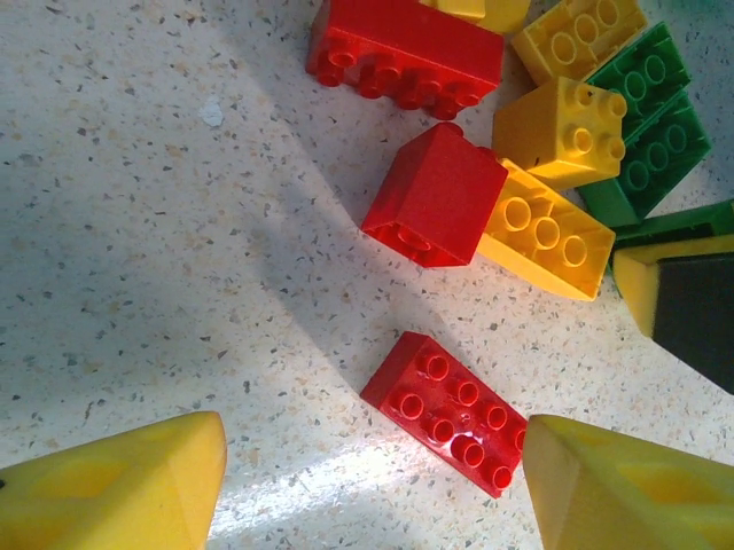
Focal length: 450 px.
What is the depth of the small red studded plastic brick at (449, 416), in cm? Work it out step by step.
Actual size ≈ 3.1 cm
Opposite edges: (426, 447), (478, 379)
Size in pixels = sqrt((478 - 426)^2 + (447 - 379)^2) = 86 px
Depth = focal length * actual size / size in pixels = 450 * 3.1 / 86 = 16.2 cm
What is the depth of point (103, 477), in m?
0.071
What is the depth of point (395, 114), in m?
0.177
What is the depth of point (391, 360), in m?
0.168
